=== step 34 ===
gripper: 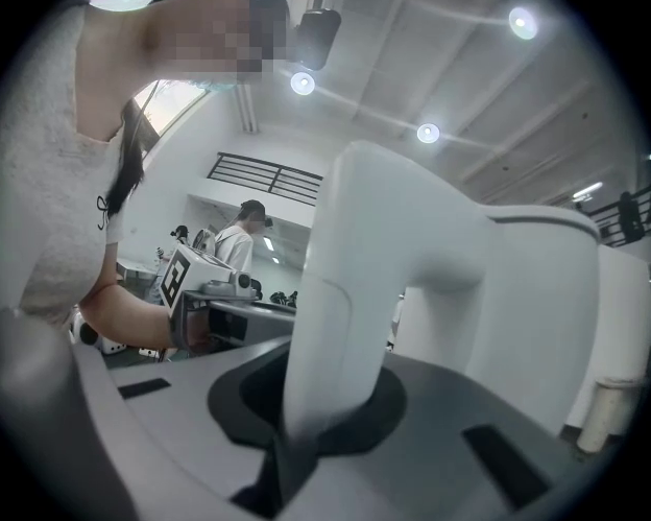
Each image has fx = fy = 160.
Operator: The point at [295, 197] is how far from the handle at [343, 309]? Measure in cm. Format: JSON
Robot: {"answer_cm": 318}
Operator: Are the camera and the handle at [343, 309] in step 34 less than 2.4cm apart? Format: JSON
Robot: {"answer": false}
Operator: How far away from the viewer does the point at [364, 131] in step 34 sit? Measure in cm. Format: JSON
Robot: {"answer_cm": 320}
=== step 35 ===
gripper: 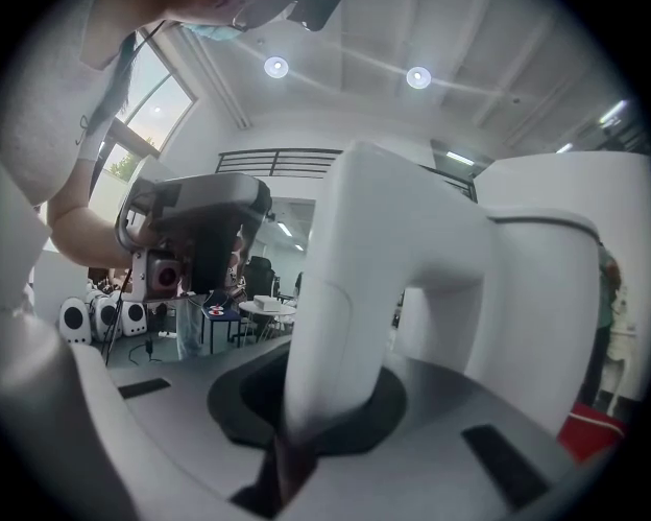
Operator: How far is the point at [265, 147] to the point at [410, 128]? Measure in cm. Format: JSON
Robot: {"answer_cm": 334}
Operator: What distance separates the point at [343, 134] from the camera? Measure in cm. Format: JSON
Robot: {"answer_cm": 280}
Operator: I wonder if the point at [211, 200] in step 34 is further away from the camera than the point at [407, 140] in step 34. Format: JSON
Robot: {"answer": false}
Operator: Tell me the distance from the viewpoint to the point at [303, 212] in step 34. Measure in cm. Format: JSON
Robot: {"answer_cm": 282}
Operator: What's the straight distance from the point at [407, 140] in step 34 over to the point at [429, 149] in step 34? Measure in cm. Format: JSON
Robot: {"answer_cm": 69}
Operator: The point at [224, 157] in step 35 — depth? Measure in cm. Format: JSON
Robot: {"answer_cm": 292}
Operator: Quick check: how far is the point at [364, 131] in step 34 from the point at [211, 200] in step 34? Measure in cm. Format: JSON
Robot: {"answer_cm": 385}
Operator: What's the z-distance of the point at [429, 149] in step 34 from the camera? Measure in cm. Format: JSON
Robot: {"answer_cm": 330}
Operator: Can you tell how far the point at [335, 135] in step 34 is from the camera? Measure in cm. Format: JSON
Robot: {"answer_cm": 317}
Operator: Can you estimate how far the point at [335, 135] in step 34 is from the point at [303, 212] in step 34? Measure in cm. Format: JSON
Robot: {"answer_cm": 223}
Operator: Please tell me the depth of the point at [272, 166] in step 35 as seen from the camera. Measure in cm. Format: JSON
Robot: {"answer_cm": 281}
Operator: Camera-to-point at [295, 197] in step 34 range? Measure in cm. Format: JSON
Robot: {"answer_cm": 292}
